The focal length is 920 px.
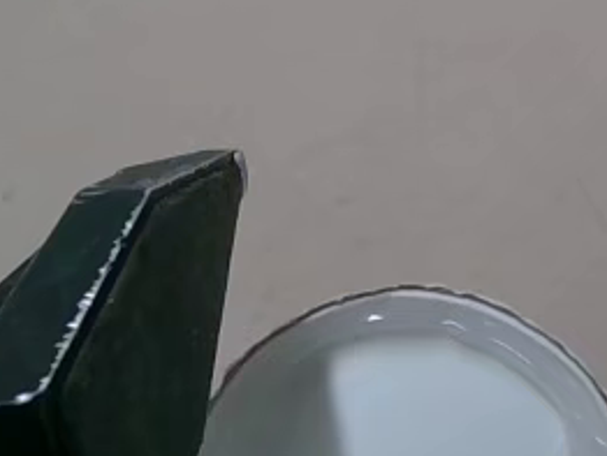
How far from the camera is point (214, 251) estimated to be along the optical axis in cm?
9.7

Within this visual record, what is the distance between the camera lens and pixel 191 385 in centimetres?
8.7

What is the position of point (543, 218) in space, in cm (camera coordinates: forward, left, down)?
(19.9, -5.3, -0.2)

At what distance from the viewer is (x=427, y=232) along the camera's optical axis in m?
0.201

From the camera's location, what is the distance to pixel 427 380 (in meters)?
0.115

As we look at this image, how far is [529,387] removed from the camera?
0.113 metres

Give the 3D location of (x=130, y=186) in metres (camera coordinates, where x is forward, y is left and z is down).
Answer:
(0.081, 0.014, -0.004)

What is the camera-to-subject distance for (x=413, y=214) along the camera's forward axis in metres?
0.203

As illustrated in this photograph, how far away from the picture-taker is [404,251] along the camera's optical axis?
200 millimetres

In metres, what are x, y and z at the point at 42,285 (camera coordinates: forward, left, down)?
(0.069, 0.018, 0.004)

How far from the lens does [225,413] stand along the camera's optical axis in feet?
0.373

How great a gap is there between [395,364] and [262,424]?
1.7cm

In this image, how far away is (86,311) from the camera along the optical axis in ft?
0.220
